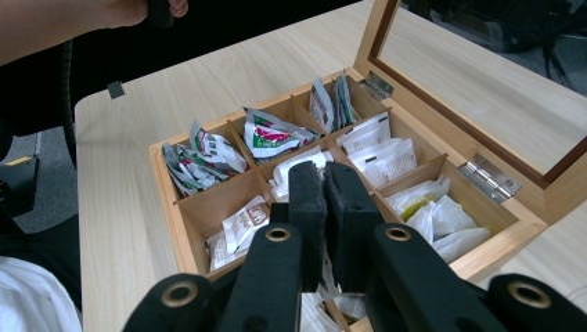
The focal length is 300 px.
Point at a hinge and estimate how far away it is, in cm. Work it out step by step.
Location: (496, 183)
Opposite edges: (480, 188), (496, 169)
Size in the image = sqrt((496 - 480)^2 + (188 - 169)^2) = 25 px
Physical size ≈ 1.8 cm
Depth = focal length * physical size / size in the image = 300 * 1.8 / 25 = 21.6 cm
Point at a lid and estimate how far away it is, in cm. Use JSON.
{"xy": [518, 112], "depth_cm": 36.7}
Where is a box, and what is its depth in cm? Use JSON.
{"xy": [517, 194], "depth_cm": 21.1}
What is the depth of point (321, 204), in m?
0.085
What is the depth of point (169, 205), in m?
0.237
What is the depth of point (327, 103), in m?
0.282
